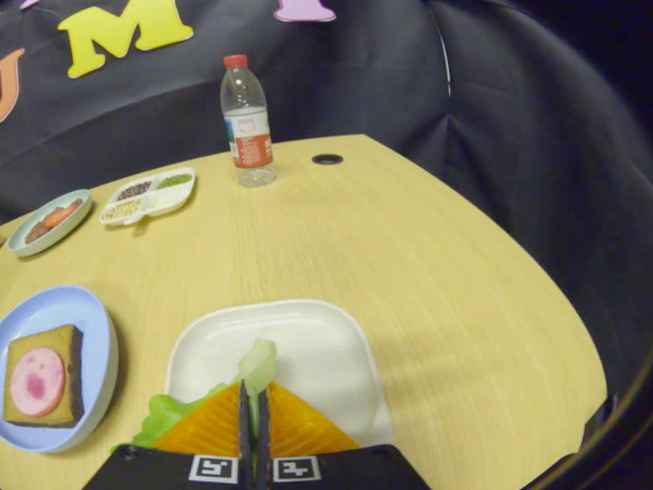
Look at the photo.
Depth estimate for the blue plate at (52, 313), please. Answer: 172 mm
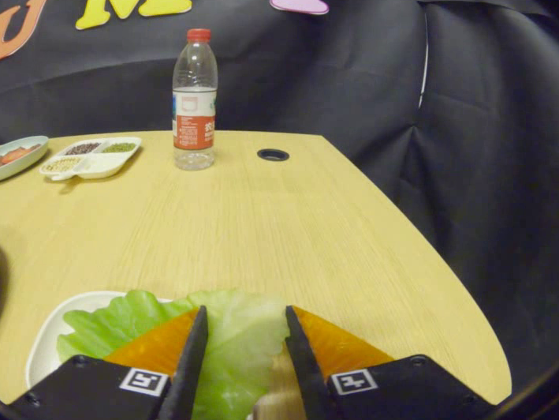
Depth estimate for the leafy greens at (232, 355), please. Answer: 120 mm
